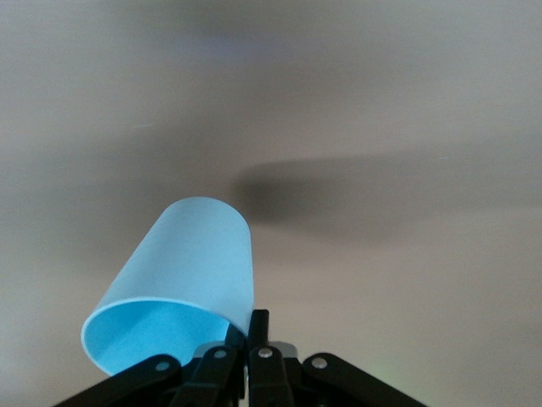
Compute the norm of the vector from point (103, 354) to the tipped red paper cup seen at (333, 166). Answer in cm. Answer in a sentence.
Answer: No tipped red paper cup in view, so I can't say.
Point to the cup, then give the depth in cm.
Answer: (190, 271), 13.8 cm
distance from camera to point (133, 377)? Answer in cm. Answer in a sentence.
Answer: It's 10.2 cm away.
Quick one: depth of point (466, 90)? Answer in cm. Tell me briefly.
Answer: Around 17.6 cm.
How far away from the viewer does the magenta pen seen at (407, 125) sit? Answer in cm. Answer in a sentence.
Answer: This photo doesn't show any magenta pen.
